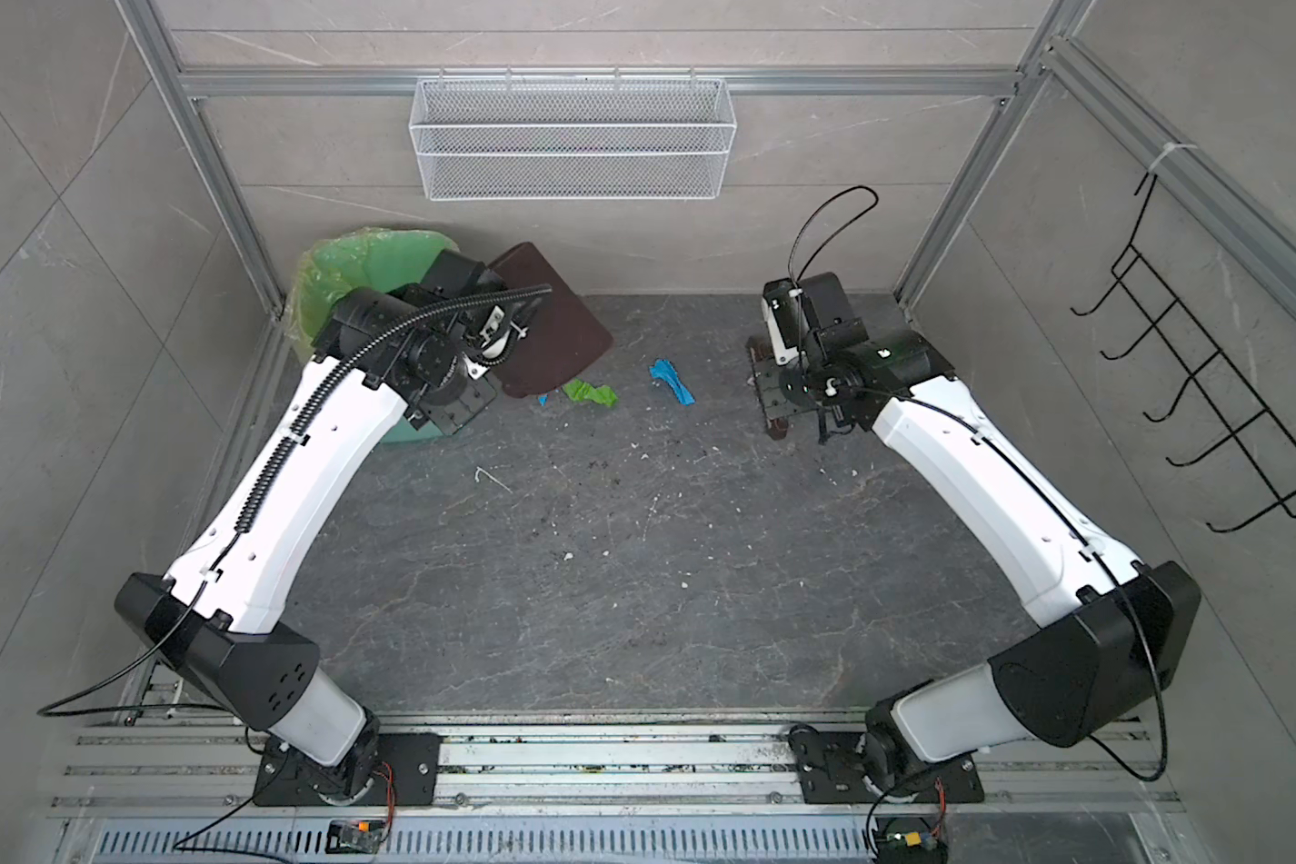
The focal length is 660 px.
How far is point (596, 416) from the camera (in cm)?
106.8
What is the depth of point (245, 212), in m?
1.114
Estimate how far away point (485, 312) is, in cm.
56.6
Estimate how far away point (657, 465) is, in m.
1.009
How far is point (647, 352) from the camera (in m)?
1.151
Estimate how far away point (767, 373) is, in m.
0.728
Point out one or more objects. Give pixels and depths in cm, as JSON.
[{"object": "white wire mesh basket", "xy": [471, 140], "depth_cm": 91.3}, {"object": "blue paper scrap", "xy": [663, 369], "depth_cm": 110.7}]
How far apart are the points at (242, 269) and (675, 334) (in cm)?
77.8
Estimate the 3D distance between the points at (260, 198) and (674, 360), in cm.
75.0
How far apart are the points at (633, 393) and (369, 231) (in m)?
0.486
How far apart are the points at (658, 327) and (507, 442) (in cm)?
35.7
